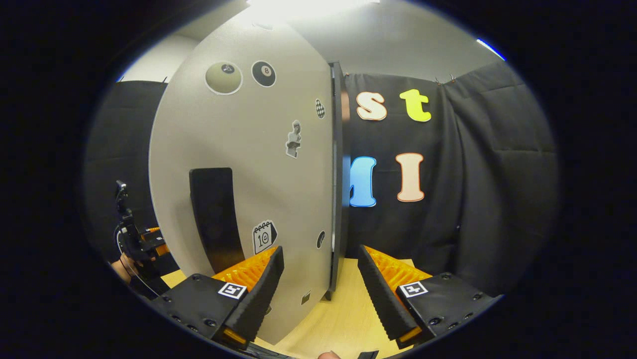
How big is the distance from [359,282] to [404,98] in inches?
44.00

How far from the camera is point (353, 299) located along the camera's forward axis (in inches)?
16.64

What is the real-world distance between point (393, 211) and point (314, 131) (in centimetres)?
66.9

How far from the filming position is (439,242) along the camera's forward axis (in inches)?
24.79

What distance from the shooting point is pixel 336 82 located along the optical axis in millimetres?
305

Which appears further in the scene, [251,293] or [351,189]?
[351,189]

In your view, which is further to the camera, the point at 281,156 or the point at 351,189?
the point at 351,189

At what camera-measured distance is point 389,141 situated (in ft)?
2.452

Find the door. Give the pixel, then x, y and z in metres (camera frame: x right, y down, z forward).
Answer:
(249,164), at (-0.073, -0.021, 0.152)

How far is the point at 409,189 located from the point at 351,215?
1.112 feet

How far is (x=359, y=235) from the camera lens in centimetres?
78.5

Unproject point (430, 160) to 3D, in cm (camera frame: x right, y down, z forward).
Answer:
(57.9, -13.5, 67.6)

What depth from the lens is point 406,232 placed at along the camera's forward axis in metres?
0.717

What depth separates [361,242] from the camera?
78.4cm

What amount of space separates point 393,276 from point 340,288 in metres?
0.579

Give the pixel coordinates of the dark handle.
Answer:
(211, 214)

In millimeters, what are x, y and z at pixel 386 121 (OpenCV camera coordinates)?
(365, -382, 753)

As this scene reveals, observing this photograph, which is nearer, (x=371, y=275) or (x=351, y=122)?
(x=371, y=275)

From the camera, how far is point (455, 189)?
0.603 meters
